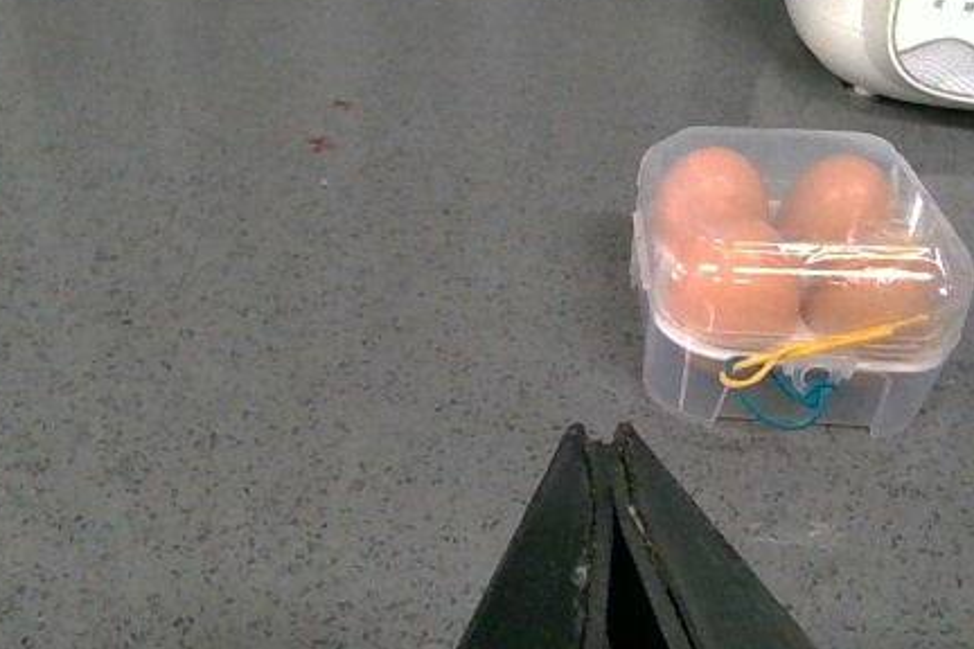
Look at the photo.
Q: Would the egg located at (839, 199) have to move rightward in the picture to reach its centre?
A: no
Q: Is the egg located at (839, 199) closer to the image's right edge than to its left edge?
A: yes
Q: Does hugging the left side of the frame give less or more clearance from the box located at (801, 267) than hugging the right side?
A: more
